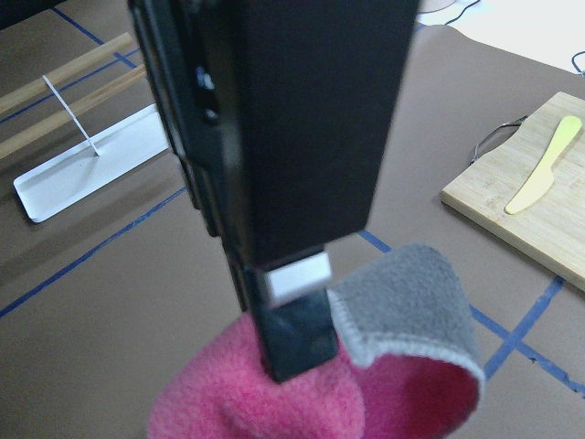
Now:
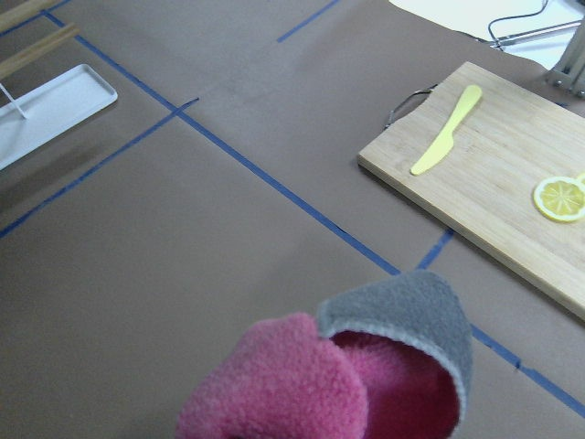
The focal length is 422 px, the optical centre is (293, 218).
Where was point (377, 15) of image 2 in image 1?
[452, 48]
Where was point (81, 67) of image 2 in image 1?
[154, 106]
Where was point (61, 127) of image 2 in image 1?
[131, 163]
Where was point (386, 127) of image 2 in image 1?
[472, 162]
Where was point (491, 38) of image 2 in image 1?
[576, 71]
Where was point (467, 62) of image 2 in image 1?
[560, 92]
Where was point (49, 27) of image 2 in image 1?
[124, 70]
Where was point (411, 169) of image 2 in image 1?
[506, 207]
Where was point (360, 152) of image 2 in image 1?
[444, 188]
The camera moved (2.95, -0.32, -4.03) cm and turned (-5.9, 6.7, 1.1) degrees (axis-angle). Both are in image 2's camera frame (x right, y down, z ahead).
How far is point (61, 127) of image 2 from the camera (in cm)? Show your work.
Same point in image 1: (131, 163)
Lens distortion: small
Corrected for the turn = (131, 163) rotated by (5.9, -6.7, -1.1) degrees = (66, 118)
Disparity in y = 118 − 127 = -9 px, too small to triangulate
Depth ≈ 60.6 cm
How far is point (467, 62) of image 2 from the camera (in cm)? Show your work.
Same point in image 1: (560, 92)
Lens distortion: small
Corrected for the turn = (560, 92) rotated by (5.9, -6.7, -1.1) degrees = (501, 48)
Disparity in x = 501 − 467 = 34 px
Pixels from centre = 501 − 293 = 208 px
Depth = (focal length × move right − pixels from centre × move ahead) / disparity = (422 × 2.95 − 208 × (-4.03)) / 34 = (1244.9 − (-838.24)) / 34 = 2083.14 / 34 = 61.3 cm
